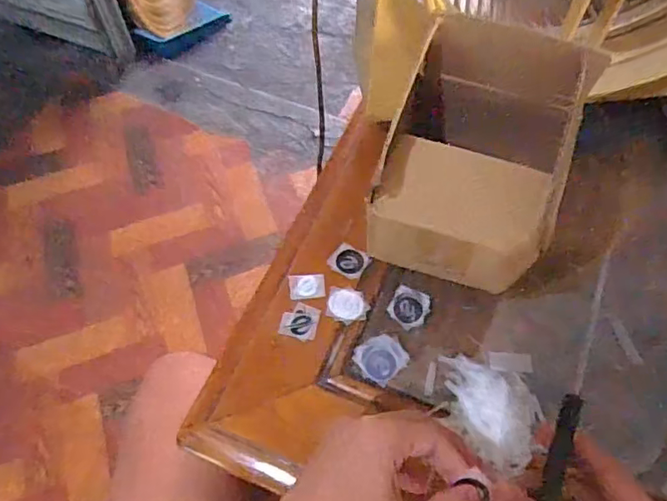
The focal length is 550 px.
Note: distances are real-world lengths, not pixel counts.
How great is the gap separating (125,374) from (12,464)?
23.2cm

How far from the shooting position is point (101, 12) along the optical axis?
132.4cm

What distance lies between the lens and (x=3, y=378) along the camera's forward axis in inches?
40.41

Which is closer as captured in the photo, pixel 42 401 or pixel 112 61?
pixel 42 401

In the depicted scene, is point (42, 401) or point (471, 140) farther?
point (42, 401)

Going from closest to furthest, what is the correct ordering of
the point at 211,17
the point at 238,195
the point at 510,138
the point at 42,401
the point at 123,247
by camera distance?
the point at 510,138 → the point at 42,401 → the point at 123,247 → the point at 238,195 → the point at 211,17

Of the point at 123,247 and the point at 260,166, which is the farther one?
the point at 260,166

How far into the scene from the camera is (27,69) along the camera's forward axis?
1299mm

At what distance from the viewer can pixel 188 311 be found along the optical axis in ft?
3.735

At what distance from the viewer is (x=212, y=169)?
1.256 meters

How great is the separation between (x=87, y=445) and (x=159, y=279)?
13.38 inches

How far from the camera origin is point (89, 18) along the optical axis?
1.314 metres

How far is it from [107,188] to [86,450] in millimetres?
558

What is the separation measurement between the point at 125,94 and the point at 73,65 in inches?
5.35

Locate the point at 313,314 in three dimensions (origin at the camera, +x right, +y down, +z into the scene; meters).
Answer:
(-0.017, 0.054, 0.469)

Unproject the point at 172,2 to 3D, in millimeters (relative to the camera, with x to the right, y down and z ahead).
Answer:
(-457, -702, 1568)

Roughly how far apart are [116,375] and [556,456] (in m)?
0.926

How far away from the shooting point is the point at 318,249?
1.656ft

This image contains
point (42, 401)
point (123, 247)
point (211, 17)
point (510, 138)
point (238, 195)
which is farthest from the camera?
point (211, 17)

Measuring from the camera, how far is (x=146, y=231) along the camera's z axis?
1165 millimetres

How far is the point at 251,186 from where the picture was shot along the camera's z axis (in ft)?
4.236

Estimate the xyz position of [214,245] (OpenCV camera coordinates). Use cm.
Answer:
(-25.0, -1.0, 116.6)

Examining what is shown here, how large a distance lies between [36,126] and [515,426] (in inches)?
51.45
